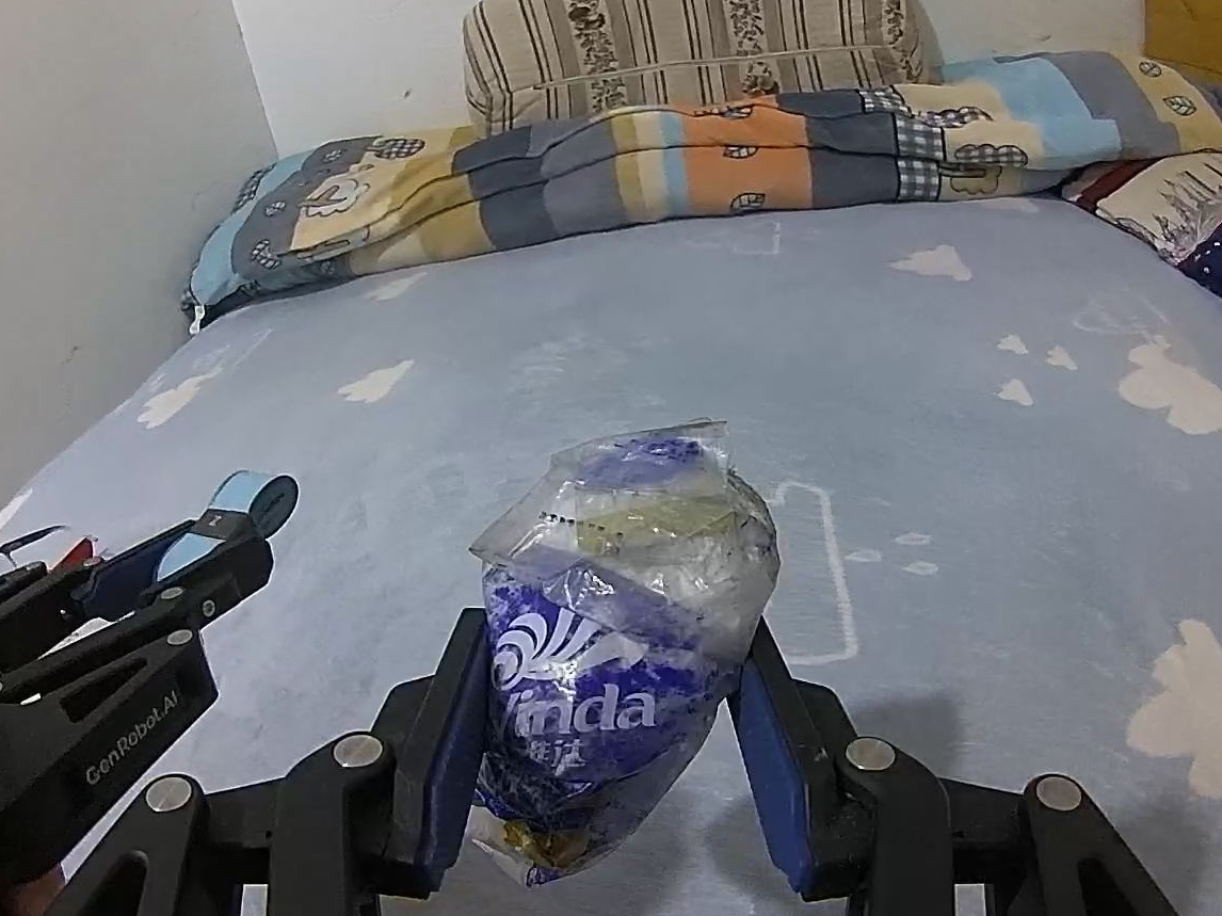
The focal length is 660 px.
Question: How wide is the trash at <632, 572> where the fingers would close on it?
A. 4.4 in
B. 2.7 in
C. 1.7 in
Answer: C. 1.7 in

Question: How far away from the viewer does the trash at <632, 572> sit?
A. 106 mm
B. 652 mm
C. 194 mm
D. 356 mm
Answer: A. 106 mm

